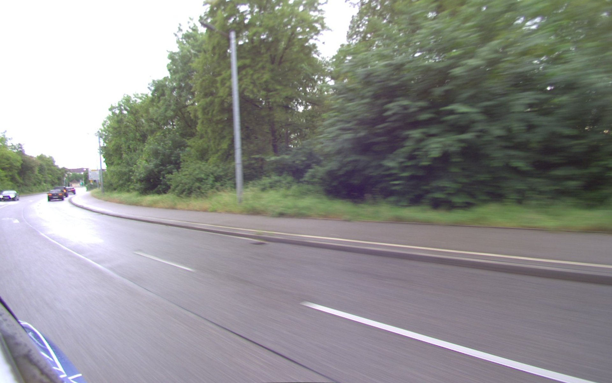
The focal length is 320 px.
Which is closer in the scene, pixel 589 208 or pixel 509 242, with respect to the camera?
pixel 509 242

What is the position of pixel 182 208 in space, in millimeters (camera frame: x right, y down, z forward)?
(-7473, 1114, 20060)

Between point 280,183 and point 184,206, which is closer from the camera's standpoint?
point 280,183

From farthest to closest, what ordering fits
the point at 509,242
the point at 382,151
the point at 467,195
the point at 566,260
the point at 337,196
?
the point at 337,196 > the point at 382,151 > the point at 467,195 > the point at 509,242 > the point at 566,260

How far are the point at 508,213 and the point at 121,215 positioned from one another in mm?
21685

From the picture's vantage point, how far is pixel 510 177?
9314 millimetres

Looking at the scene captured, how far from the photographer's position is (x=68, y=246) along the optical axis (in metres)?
10.2

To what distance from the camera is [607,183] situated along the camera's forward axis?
8784mm

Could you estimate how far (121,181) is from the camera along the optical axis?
40553 mm

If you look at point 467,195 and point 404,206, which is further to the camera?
point 404,206

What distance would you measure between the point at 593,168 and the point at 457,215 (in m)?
3.87

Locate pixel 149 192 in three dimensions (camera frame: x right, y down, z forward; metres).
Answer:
(-13.72, 0.22, 28.66)

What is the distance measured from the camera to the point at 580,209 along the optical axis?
8238mm

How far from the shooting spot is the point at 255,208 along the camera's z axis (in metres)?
14.4

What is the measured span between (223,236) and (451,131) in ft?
29.0

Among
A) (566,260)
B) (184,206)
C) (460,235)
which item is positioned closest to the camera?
(566,260)

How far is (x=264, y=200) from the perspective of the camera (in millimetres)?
17283

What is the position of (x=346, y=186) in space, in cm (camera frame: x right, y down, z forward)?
(216, -18, 1506)

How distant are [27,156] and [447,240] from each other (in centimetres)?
10144

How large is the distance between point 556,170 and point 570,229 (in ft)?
10.3

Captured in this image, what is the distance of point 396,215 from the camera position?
9.76 meters

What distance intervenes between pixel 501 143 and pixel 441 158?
166cm

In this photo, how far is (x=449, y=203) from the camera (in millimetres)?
10084
